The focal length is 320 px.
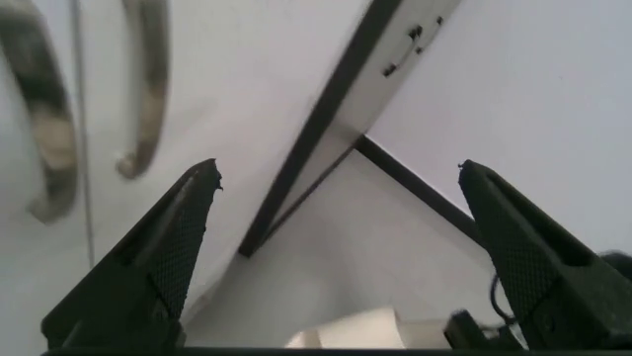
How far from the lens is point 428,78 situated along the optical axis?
937mm

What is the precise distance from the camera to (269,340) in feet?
2.286

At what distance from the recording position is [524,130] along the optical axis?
0.902m

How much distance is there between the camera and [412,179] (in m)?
1.140

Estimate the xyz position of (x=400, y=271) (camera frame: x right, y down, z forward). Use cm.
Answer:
(26.6, 27.9, 98.6)

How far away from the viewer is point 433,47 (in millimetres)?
889

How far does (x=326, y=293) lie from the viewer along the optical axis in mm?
832

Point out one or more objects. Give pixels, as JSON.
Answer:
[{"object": "handles", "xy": [148, 89]}]

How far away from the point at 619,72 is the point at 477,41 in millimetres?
334

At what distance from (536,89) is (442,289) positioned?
0.647 metres

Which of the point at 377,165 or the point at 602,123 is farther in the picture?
the point at 377,165

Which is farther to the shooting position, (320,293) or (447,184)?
(447,184)

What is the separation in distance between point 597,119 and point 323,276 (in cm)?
83.0

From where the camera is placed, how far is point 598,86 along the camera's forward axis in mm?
787

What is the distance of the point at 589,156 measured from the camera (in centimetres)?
87.1

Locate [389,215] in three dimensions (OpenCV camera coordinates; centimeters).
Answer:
(26.2, 11.8, 111.3)

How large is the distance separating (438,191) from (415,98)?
34.3 centimetres
